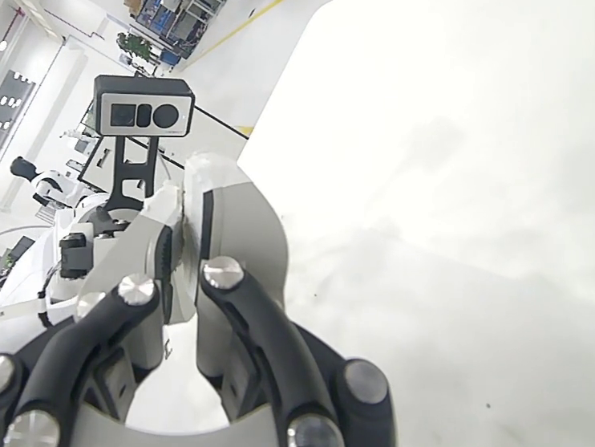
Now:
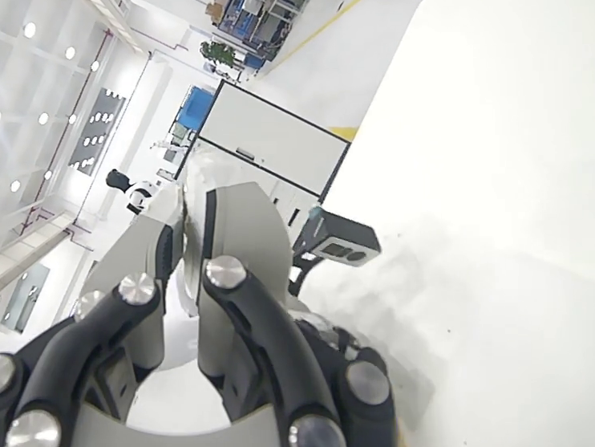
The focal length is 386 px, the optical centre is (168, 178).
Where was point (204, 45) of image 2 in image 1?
[120, 36]
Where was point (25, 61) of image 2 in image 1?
out of view
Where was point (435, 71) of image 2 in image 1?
[325, 77]
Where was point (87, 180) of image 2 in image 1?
out of view
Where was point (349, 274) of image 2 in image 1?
hidden
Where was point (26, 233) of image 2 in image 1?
out of view
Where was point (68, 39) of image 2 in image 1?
out of view
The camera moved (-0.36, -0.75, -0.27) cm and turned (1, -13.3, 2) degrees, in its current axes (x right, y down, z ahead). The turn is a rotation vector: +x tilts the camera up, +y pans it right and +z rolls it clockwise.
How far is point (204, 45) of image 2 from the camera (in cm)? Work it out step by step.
In image 1: (120, 36)
Lens distortion: small
Corrected for the turn = (120, 36) rotated by (-1, 13.3, -2) degrees = (205, 44)
Parallax in x = 205 - 204 = 1 px, too small to triangulate
Depth by eye ≈ 625.3 cm
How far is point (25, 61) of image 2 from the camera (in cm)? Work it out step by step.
In image 1: out of view, so can't triangulate
Depth by eye ≈ 539.5 cm
